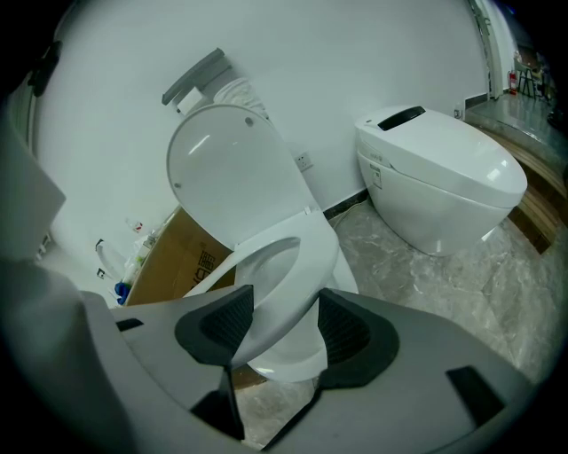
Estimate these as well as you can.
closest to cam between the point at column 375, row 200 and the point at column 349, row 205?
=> The point at column 375, row 200 is closer.
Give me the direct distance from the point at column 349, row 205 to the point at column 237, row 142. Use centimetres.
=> 79.9 cm
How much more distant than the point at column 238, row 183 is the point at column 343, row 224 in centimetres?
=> Close to 48.2 cm.
